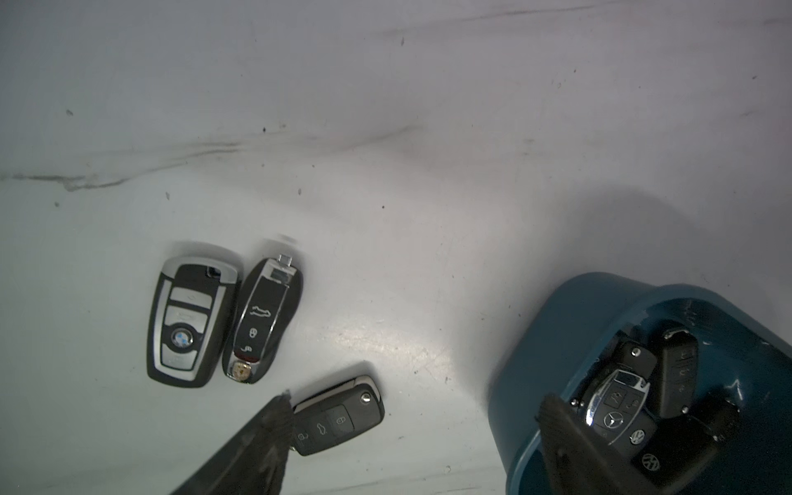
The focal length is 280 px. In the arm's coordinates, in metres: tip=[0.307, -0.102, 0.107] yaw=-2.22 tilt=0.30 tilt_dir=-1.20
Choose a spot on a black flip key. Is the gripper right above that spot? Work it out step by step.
Black flip key: at (338, 415)
Spot straight below the gripper: (383, 296)
Offset right in the image ≈ -0.032 m
Offset up in the image ≈ -0.071 m
Image right, in the arm's axes = (cos(yaw), sin(yaw)) = (cos(-2.22), sin(-2.22)) = (-0.605, -0.797)
Image up, in the arm's axes = (-sin(yaw), cos(yaw)) = (0.797, -0.605)
Move = offset right × image right + offset up × image up = -0.032 × (-0.605, -0.797) + (-0.071) × (0.797, -0.605) = (-0.037, 0.068) m
Goal = tip + move = (0.307, -0.102) + (-0.037, 0.068) = (0.270, -0.034) m
Length of the move = √((-0.037)² + 0.068²) = 0.077 m
Lined up (within 0.02 m)? 0.077 ≥ 0.02, so no
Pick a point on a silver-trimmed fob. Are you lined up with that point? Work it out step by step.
Silver-trimmed fob: at (190, 322)
Spot straight below the gripper: (383, 296)
Offset right in the image ≈ -0.110 m
Offset up in the image ≈ -0.002 m
Image right, in the arm's axes = (cos(yaw), sin(yaw)) = (cos(-2.22), sin(-2.22)) = (-0.605, -0.797)
Image up, in the arm's axes = (-sin(yaw), cos(yaw)) = (0.797, -0.605)
Move = offset right × image right + offset up × image up = -0.110 × (-0.605, -0.797) + (-0.002) × (0.797, -0.605) = (0.065, 0.089) m
Goal = tip + move = (0.307, -0.102) + (0.065, 0.089) = (0.372, -0.013) m
Length of the move = √(0.065² + 0.089²) = 0.110 m
Lined up (within 0.02 m)? 0.110 ≥ 0.02, so no
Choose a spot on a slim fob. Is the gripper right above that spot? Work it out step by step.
Slim fob: at (264, 322)
Spot straight below the gripper: (383, 296)
Offset right in the image ≈ -0.070 m
Offset up in the image ≈ -0.004 m
Image right, in the arm's axes = (cos(yaw), sin(yaw)) = (cos(-2.22), sin(-2.22)) = (-0.605, -0.797)
Image up, in the arm's axes = (-sin(yaw), cos(yaw)) = (0.797, -0.605)
Move = offset right × image right + offset up × image up = -0.070 × (-0.605, -0.797) + (-0.004) × (0.797, -0.605) = (0.039, 0.058) m
Goal = tip + move = (0.307, -0.102) + (0.039, 0.058) = (0.346, -0.044) m
Length of the move = √(0.039² + 0.058²) = 0.070 m
Lined up (within 0.02 m)? 0.070 ≥ 0.02, so no
